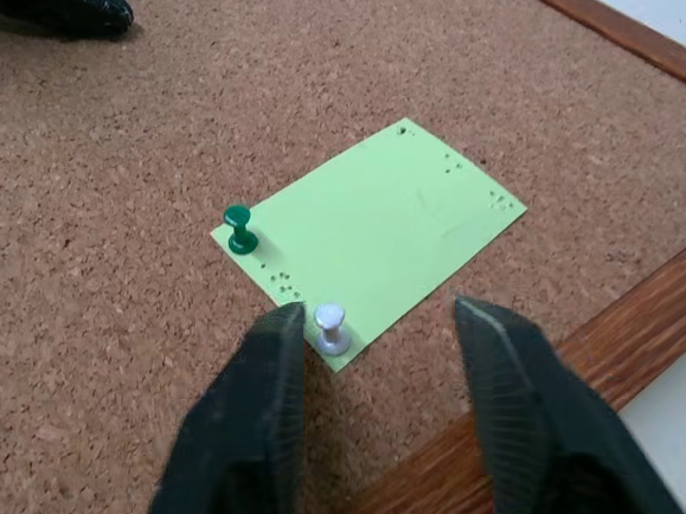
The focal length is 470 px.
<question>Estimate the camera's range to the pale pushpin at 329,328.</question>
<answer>approximately 98 mm</answer>
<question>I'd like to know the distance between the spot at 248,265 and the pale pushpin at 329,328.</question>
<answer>approximately 33 mm</answer>
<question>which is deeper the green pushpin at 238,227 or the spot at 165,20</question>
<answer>the spot at 165,20</answer>
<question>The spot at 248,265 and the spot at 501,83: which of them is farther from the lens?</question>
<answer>the spot at 501,83</answer>
